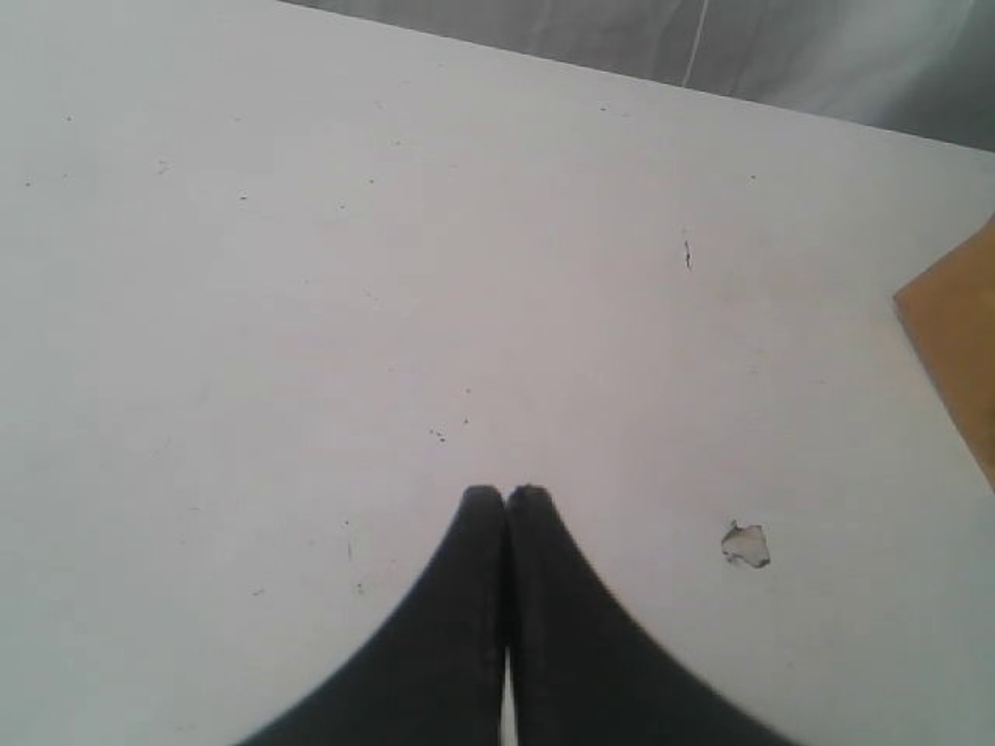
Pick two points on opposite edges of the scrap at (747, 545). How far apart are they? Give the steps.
True size: about 2.0 cm
Endpoints: (722, 540), (768, 549)
Size in the image = sqrt((768 - 722)^2 + (549 - 540)^2) = 47 px
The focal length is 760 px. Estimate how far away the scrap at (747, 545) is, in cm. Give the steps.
Depth = focal length * true size / size in the image = 760 * 2.0 / 47 = 32.3 cm
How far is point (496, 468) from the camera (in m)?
0.34
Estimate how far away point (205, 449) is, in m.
0.32
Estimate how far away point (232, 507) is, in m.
0.31
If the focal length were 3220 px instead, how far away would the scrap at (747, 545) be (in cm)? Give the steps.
Depth = focal length * true size / size in the image = 3220 * 2.0 / 47 = 137.0 cm
